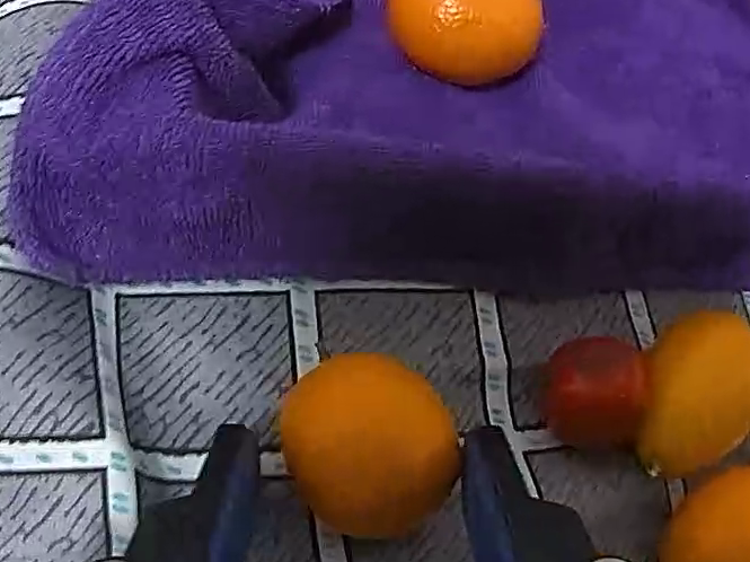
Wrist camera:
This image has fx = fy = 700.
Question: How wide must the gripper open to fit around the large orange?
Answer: ~3 centimeters

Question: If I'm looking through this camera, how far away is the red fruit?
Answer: ~14 centimeters

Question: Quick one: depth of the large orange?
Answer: ~11 centimeters

